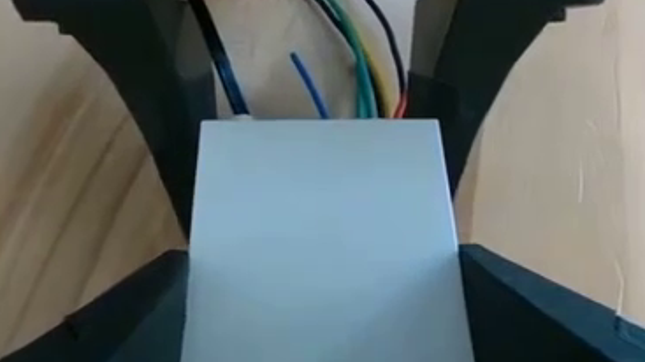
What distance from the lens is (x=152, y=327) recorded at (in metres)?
0.075

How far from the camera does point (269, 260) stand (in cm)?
10.1

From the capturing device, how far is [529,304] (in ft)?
0.264

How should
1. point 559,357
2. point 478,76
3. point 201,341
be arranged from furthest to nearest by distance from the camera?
1. point 478,76
2. point 201,341
3. point 559,357

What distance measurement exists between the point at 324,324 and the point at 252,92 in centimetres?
10.2

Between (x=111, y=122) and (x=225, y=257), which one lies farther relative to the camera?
(x=111, y=122)

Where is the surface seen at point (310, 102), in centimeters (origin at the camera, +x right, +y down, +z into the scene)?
(-0.4, -2.5, 18.2)

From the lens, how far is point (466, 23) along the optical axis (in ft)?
0.369

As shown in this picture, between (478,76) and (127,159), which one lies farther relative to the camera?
(127,159)

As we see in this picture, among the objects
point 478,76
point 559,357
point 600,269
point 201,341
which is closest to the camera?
point 559,357

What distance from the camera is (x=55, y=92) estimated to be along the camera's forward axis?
0.168m

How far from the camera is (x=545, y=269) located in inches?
6.05

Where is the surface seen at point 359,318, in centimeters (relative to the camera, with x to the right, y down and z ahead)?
(0.6, 2.3, 9.7)

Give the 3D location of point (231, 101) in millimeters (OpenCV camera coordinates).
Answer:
(-28, -24, 173)

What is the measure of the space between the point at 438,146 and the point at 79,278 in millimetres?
95

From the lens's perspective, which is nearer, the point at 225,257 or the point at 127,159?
the point at 225,257

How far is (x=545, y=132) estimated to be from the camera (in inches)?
6.92

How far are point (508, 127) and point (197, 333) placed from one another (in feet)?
0.392

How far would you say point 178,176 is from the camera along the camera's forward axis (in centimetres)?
13.4

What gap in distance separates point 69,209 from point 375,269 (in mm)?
94

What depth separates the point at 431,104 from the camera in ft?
0.416
